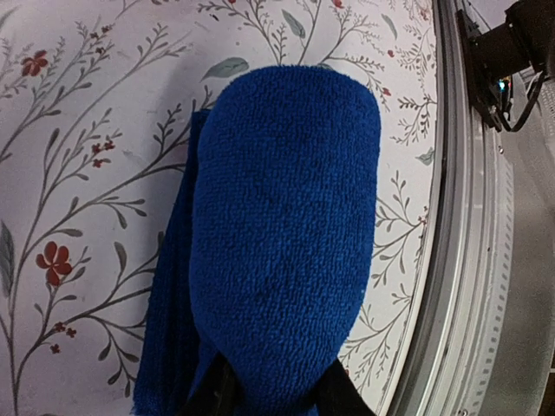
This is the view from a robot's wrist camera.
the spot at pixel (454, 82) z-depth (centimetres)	24.5
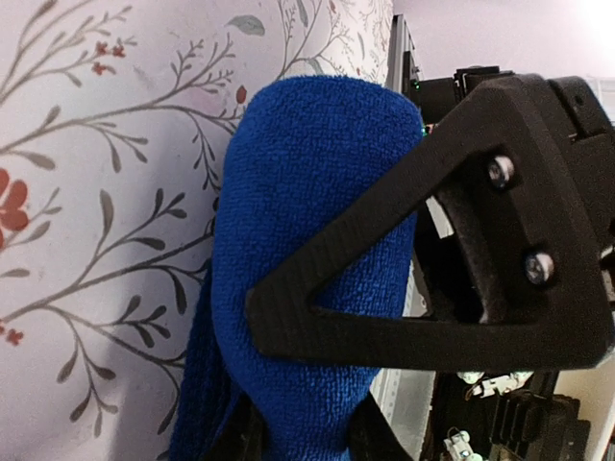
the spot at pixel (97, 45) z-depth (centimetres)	6.5
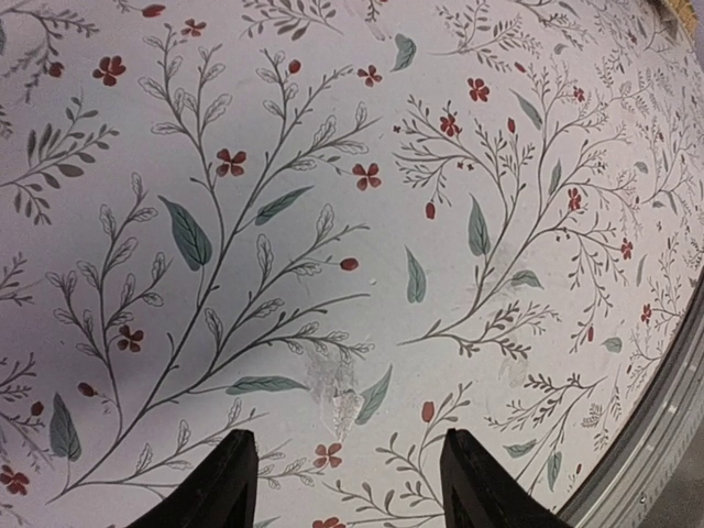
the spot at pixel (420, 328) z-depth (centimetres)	17.6
